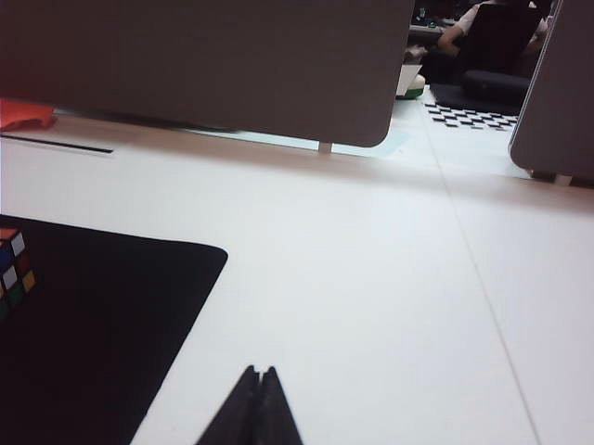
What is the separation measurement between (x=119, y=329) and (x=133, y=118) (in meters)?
0.56

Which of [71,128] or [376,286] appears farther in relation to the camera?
[71,128]

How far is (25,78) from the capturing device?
740 millimetres

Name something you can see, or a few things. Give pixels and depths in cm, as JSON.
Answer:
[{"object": "cube", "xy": [13, 271], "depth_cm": 34.3}]

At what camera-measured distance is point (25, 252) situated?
357 mm

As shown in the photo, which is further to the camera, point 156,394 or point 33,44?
point 33,44

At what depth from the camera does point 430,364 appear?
1.122 ft

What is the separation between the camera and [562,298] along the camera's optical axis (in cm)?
43.6

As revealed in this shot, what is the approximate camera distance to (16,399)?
0.28 meters

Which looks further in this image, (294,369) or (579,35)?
(579,35)

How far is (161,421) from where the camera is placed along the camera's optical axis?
0.28 metres

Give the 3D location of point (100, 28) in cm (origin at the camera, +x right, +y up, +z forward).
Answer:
(-32.0, 30.6, 67.2)

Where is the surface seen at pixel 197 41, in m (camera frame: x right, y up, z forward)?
(-0.164, 0.281, 0.662)

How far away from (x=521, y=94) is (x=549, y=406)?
102.8cm

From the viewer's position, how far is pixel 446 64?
10.468ft

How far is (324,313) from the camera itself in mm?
382

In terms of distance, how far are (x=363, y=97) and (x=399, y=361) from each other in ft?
1.48

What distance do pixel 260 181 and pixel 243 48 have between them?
0.709 ft
